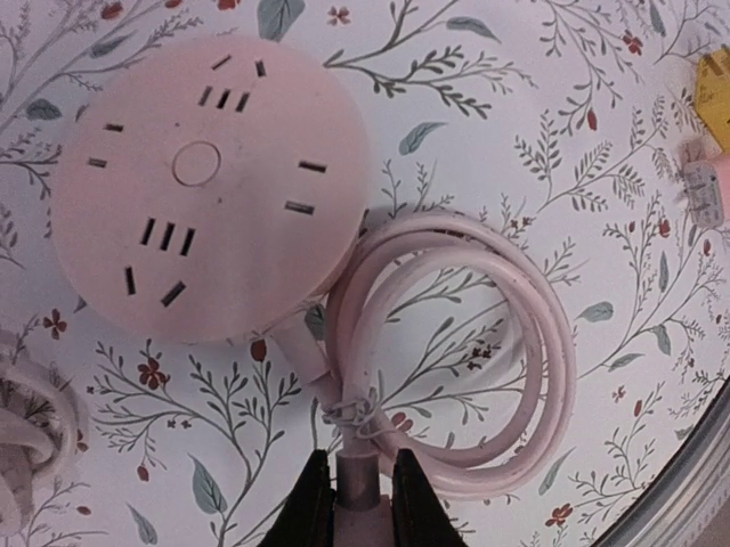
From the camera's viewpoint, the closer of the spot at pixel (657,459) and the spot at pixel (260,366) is the spot at pixel (260,366).
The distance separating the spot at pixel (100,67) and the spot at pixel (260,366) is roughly 14.5 cm.
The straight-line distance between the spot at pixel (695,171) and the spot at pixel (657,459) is 19.3 cm.
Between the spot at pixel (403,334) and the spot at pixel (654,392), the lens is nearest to the spot at pixel (403,334).
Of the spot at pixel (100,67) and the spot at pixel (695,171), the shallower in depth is the spot at pixel (100,67).
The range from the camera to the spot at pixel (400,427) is 15.6 cm.
